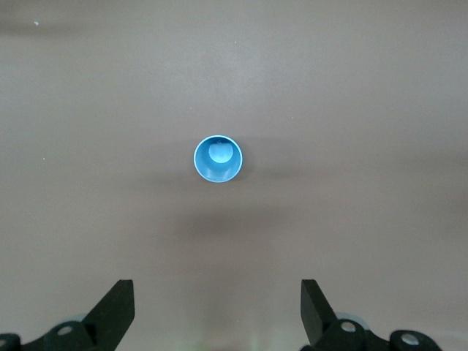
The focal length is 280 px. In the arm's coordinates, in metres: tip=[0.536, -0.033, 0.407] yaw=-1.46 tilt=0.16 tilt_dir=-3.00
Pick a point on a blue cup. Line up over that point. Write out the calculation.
Blue cup: pixel (218, 153)
Where the gripper would land: (229, 158)
Gap right in the image ≈ -0.022 m
Gap up in the image ≈ 0.010 m
Image right, in the arm's axes = (cos(yaw), sin(yaw)) = (cos(-1.46), sin(-1.46)) = (0.111, -0.994)
Image up, in the arm's axes = (-sin(yaw), cos(yaw)) = (0.994, 0.111)
Move = gap right × image right + gap up × image up = -0.022 × (0.111, -0.994) + 0.010 × (0.994, 0.111) = (0.007, 0.023) m
Goal = tip + move = (0.536, -0.033) + (0.007, 0.023) = (0.543, -0.010) m
Distance to move = √(0.007² + 0.023²) = 0.024 m
Already lined up (within 0.02 m)? 0.024 ≥ 0.02, so no
